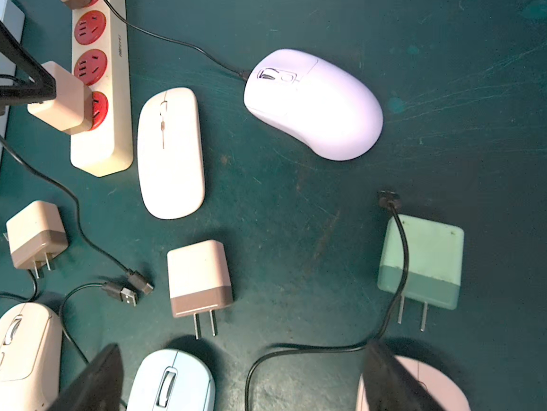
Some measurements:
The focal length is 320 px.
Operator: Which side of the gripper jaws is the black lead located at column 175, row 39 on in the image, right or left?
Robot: left
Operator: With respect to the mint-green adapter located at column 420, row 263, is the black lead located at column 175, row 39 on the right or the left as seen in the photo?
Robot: left
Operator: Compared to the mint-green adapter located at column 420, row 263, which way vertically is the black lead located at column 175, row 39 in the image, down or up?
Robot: up
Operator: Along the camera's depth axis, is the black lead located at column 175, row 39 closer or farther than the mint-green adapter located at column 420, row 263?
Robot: farther
